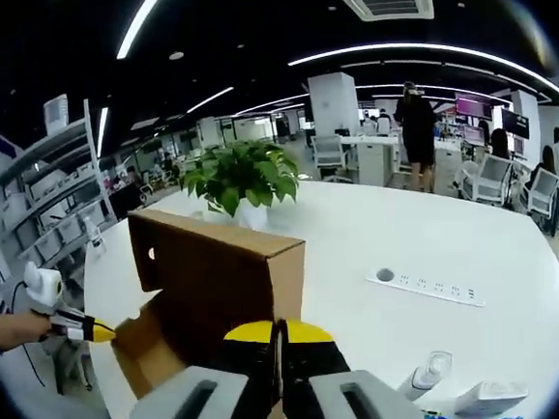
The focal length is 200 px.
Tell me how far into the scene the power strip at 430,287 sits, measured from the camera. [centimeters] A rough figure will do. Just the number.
31

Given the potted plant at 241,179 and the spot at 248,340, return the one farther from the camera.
potted plant at 241,179

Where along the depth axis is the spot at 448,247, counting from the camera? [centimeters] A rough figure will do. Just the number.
40

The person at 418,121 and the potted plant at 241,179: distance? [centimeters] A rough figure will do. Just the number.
240

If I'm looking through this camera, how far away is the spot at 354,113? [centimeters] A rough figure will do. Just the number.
491

